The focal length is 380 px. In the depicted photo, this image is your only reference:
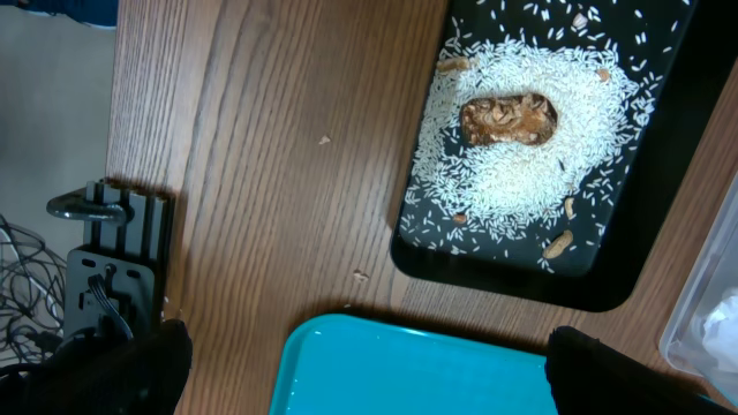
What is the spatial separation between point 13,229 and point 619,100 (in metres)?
1.49

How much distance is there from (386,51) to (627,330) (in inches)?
12.39

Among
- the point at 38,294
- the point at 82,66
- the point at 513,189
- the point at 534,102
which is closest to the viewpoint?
the point at 534,102

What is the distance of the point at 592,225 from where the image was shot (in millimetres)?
300

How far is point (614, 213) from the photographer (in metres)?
0.30

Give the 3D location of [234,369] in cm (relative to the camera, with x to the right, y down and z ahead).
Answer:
(-12.7, 15.0, 34.8)

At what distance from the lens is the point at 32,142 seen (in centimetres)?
102.0

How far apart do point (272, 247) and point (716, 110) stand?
356 mm

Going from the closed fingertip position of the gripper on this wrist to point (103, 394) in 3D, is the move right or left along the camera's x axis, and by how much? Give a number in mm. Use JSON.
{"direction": "left", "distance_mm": 46}

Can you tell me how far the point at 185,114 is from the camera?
0.935 ft

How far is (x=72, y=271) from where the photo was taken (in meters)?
0.29

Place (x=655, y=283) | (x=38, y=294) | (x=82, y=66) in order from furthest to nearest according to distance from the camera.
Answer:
(x=38, y=294)
(x=82, y=66)
(x=655, y=283)

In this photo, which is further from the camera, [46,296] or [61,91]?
[46,296]

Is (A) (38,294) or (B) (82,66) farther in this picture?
(A) (38,294)

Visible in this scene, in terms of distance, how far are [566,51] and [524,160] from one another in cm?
8.1

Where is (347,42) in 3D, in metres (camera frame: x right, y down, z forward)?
(-0.017, -0.120, 0.269)

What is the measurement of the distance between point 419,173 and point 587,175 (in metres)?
0.13

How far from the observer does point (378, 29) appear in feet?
0.88

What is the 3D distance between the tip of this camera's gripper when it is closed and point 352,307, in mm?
239

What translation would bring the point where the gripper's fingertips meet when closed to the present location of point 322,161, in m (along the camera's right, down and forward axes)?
(-0.037, -0.070, 0.198)

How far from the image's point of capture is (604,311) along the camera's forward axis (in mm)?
294

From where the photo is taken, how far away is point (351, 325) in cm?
33.1

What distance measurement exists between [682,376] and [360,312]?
298 mm

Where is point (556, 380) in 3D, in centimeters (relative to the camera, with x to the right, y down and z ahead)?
(4.6, 4.2, 9.1)

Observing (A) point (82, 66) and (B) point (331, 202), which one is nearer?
(B) point (331, 202)

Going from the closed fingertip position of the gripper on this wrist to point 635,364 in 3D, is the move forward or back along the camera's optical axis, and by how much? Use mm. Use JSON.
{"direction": "back", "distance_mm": 24}

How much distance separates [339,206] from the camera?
0.994 ft
